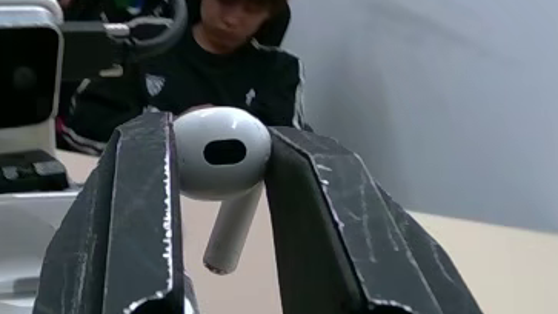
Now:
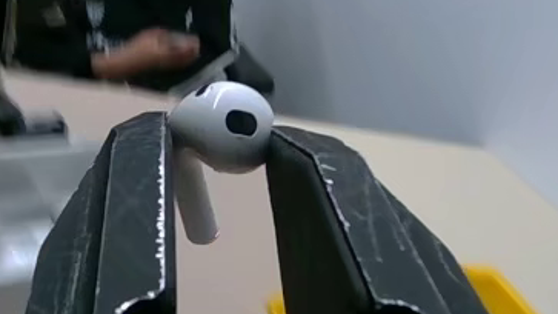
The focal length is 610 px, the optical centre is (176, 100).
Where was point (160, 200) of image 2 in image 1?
on the gripper
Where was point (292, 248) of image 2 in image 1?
on the gripper
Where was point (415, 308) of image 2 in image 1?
on the gripper
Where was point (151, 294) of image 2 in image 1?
on the gripper
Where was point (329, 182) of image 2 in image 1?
on the gripper
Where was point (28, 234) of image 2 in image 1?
out of view
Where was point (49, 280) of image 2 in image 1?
on the gripper
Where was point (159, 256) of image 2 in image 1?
on the gripper
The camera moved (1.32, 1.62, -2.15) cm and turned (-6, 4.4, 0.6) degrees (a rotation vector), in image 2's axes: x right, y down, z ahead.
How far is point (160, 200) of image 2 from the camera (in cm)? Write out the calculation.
In image 1: it moves with the camera, so can't triangulate
Estimated depth ≈ 6.9 cm
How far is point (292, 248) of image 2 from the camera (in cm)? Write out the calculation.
In image 1: it moves with the camera, so can't triangulate
Estimated depth ≈ 8.1 cm
